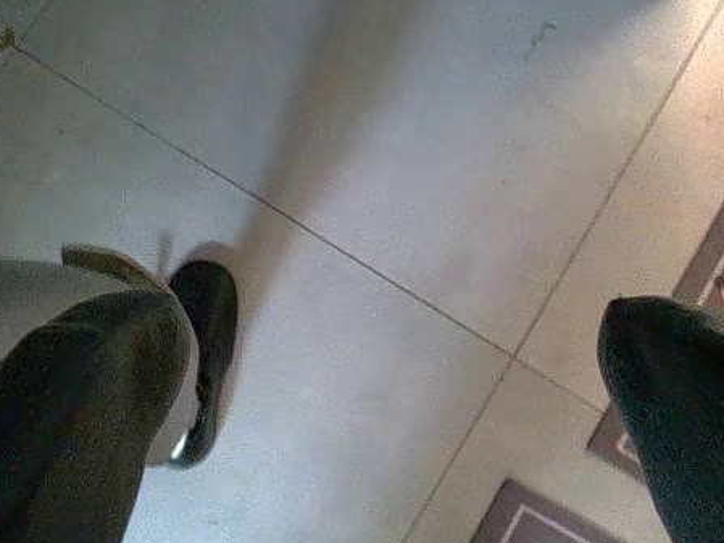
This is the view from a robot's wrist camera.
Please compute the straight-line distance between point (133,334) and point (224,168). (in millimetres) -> 555 mm
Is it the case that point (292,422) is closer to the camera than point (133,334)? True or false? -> False.
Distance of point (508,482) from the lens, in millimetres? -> Approximately 634 mm.
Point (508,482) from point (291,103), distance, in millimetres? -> About 420 mm, straight-line.
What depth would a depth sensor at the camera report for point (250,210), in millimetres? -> Roughly 620 mm from the viewpoint.
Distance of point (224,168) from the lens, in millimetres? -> I'd say 620 mm.
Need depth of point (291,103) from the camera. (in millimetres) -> About 620 mm.
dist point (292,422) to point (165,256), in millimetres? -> roughly 199 mm
